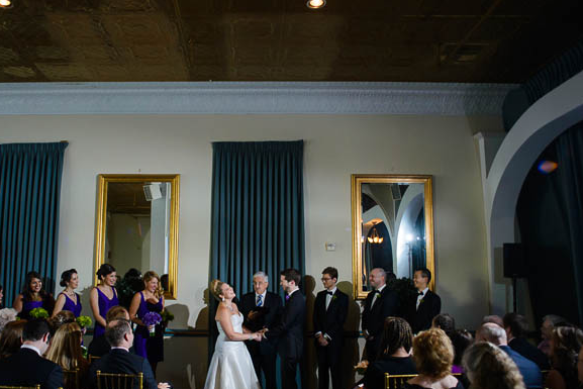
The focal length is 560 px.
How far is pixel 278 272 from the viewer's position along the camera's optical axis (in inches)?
298

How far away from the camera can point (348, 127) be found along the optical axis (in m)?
8.04

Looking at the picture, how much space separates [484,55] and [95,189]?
538cm

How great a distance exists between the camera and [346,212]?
7.83 m

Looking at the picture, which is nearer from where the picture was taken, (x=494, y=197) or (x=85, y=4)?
(x=85, y=4)

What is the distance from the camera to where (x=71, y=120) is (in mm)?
7846

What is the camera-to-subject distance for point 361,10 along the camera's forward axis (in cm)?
585

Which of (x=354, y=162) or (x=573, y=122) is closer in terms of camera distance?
(x=573, y=122)

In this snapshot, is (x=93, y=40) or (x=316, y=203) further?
(x=316, y=203)

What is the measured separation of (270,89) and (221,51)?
49.9 inches

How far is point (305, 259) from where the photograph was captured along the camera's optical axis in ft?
25.2

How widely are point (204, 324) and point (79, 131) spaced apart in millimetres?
3279

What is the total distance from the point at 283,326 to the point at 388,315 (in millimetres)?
1399

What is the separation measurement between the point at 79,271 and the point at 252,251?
2.43m

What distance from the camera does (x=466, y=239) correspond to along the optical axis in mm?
7927

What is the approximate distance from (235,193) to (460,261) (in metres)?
3.22

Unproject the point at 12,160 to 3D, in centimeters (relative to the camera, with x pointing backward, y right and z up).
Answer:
(-766, -397, 49)

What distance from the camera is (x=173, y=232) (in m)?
7.62

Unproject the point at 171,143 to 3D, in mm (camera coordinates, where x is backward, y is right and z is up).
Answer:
(-7845, -1712, 718)

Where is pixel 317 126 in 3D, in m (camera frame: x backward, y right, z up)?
(-8.02, 0.36, 0.96)

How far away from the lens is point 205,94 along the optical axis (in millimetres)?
7845
